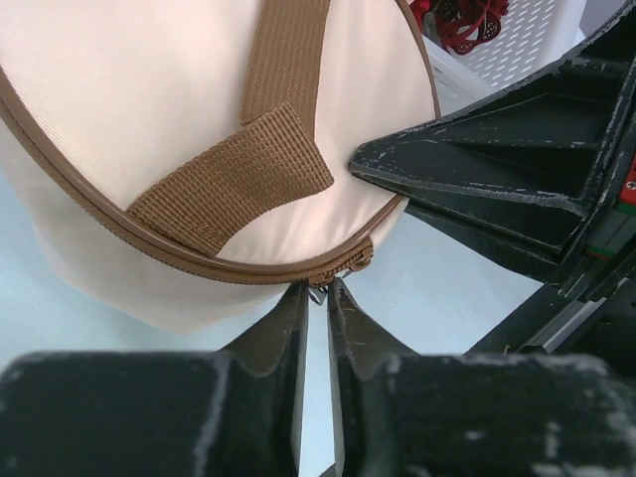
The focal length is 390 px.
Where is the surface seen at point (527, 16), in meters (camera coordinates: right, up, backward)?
(0.176, 0.193, -0.329)

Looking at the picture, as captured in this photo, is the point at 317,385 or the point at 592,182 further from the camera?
the point at 317,385

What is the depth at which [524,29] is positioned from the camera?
1.059 ft

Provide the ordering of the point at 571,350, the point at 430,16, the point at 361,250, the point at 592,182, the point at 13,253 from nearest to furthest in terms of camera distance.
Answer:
the point at 592,182 → the point at 361,250 → the point at 13,253 → the point at 430,16 → the point at 571,350

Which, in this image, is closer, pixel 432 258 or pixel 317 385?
pixel 317 385

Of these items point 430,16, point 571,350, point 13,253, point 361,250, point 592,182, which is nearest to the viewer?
point 592,182

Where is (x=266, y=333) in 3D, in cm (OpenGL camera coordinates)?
(-1.3, -2.1, -9.1)

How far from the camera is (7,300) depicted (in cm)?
22.8

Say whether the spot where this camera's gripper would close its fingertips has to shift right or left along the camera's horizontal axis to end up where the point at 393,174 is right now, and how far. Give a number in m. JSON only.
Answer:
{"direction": "right", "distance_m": 0.028}

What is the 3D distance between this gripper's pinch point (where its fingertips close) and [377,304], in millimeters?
165

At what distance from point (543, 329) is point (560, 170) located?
0.297 metres

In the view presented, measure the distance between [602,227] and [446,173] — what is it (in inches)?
1.96

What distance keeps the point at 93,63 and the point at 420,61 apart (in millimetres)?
129

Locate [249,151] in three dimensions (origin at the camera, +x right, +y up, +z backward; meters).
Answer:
(-0.020, 0.026, -0.110)

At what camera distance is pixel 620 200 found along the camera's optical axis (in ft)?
0.331

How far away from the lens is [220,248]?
11.7 cm

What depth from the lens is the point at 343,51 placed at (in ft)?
0.503

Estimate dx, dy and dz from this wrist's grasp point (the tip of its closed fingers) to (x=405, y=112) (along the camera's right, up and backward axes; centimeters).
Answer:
(3.7, 7.2, -1.3)

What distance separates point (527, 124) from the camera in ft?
0.448

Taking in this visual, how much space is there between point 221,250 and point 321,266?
0.036 meters

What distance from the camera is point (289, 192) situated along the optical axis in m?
0.122

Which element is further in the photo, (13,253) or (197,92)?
(13,253)

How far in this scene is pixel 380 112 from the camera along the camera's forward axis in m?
0.159

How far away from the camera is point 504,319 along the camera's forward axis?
34.8cm

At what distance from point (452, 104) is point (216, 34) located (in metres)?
0.217

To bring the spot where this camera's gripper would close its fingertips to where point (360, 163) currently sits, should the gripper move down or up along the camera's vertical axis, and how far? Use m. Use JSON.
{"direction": "up", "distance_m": 0.047}

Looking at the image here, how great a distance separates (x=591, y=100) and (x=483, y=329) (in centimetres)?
24.0
